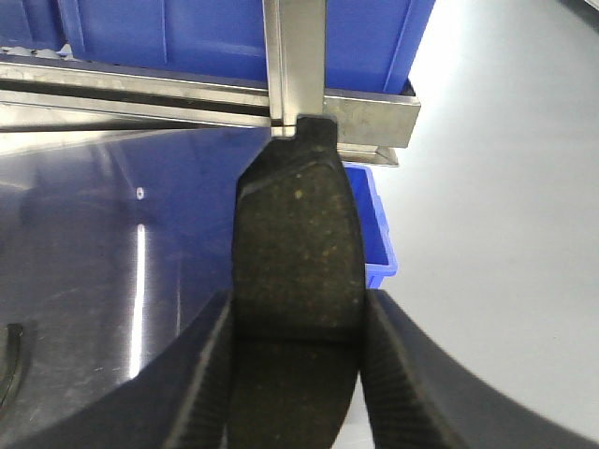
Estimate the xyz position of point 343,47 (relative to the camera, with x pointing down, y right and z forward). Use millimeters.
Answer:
(-210, 56, 600)

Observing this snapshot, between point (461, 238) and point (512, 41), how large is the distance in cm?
184.0

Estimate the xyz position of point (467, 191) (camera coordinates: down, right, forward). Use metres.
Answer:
(-0.073, 0.668, 1.851)

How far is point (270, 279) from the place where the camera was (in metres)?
0.114

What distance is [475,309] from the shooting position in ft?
4.727

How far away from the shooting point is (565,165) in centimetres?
196.7

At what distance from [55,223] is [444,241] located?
4.677ft

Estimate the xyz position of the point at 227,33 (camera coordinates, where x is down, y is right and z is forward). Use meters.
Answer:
(-0.221, -0.090, 0.580)

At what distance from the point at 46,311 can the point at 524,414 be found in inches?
14.69

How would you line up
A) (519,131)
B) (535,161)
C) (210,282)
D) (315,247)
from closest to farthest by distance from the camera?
1. (315,247)
2. (210,282)
3. (535,161)
4. (519,131)

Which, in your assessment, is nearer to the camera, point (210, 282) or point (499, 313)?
point (210, 282)

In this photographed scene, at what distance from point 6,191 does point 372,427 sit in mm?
488

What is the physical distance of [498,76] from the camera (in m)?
2.565

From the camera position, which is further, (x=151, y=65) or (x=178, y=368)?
(x=151, y=65)

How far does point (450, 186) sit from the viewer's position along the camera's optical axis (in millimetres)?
1871

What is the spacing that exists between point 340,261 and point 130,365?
0.873 feet

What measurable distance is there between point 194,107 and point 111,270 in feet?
0.886

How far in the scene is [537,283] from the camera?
1.509m

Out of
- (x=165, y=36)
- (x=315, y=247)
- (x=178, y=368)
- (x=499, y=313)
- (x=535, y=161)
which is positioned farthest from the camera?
(x=535, y=161)

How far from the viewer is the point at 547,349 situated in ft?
4.394

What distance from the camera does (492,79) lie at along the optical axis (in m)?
2.539

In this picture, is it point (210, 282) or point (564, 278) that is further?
point (564, 278)

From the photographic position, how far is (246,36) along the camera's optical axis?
1.917 ft
